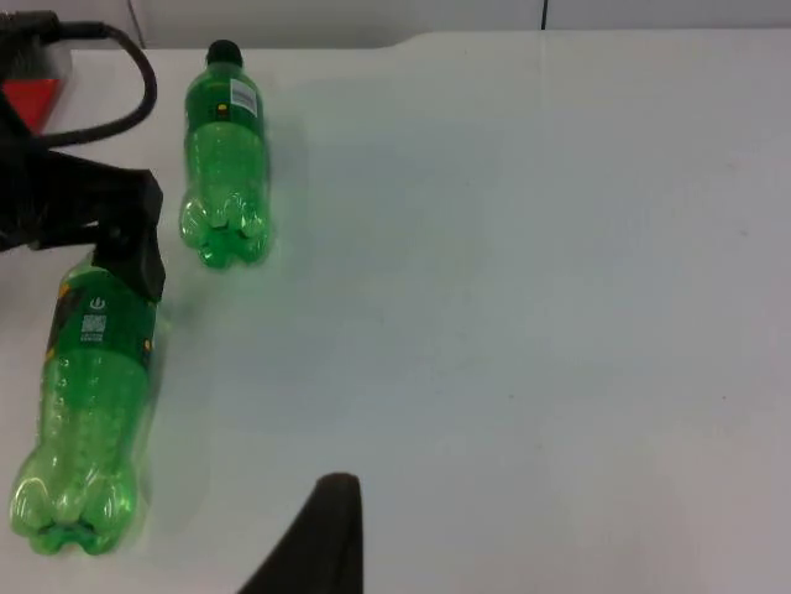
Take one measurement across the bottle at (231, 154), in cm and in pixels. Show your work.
True size ≈ 6.0 cm
Edges: (186, 154), (267, 154)
Size in pixels = 267 - 186 = 81 px
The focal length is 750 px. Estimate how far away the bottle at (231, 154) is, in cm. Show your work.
Depth = focal length × true size / size in pixels = 750 × 6.0 / 81 = 55.6 cm
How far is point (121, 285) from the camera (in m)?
0.459
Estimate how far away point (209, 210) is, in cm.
51.3
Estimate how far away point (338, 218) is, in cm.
57.7
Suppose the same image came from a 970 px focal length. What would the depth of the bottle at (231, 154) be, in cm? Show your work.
Depth = focal length × true size / size in pixels = 970 × 6.0 / 81 = 71.9 cm
